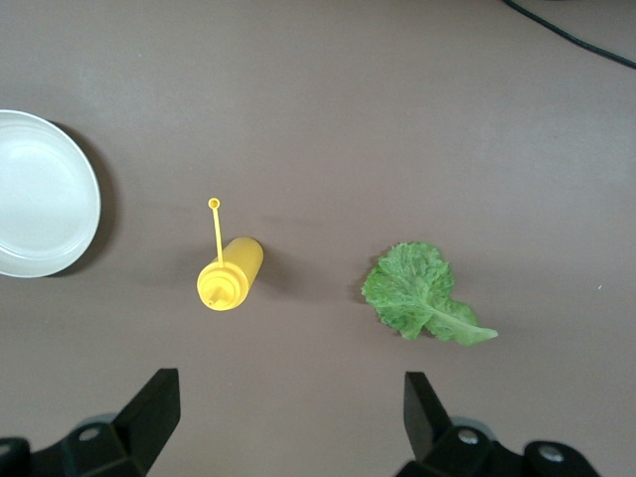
### To center the gripper on the ruffled green lettuce leaf at (x=417, y=294), go left or right?
Right

### Would a 16 in advance of the TCP along its approach vector fall short of the yellow squeeze bottle at (x=232, y=273)? (Y/N)
N

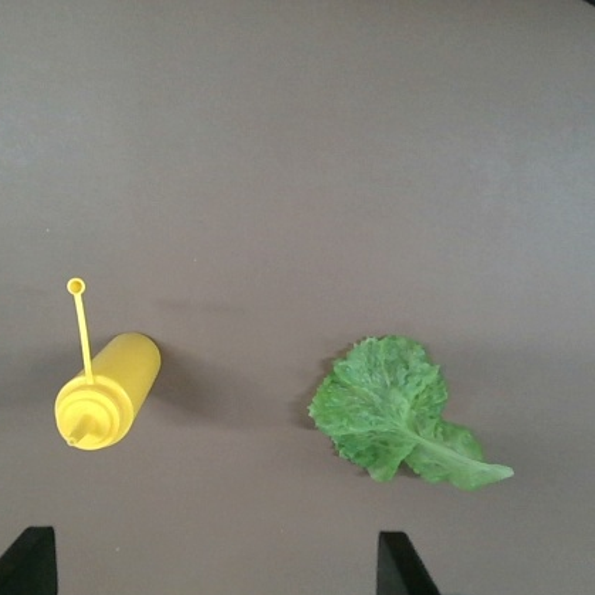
### To center the gripper on the lettuce at (x=396, y=411), go left or right?
Right

### Would a 6.4 in advance of the TCP along its approach vector fall short of the lettuce at (x=396, y=411)? (Y/N)
Y

